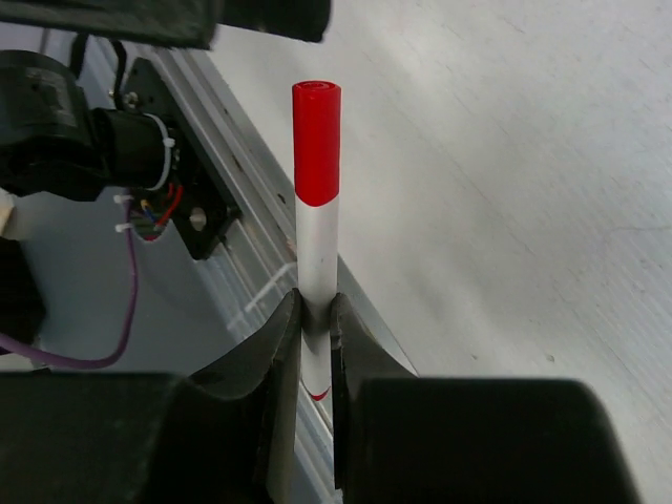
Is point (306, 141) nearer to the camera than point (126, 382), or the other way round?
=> Point (126, 382).
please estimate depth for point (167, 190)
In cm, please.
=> 36.4 centimetres.
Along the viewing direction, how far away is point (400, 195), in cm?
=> 23.8 centimetres.
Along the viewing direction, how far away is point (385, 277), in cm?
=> 24.9 centimetres.
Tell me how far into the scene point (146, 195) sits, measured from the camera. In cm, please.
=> 39.0 centimetres.
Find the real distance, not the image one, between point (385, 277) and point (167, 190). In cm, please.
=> 22.5 centimetres.
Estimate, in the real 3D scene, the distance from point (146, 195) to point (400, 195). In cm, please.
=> 26.7 centimetres.
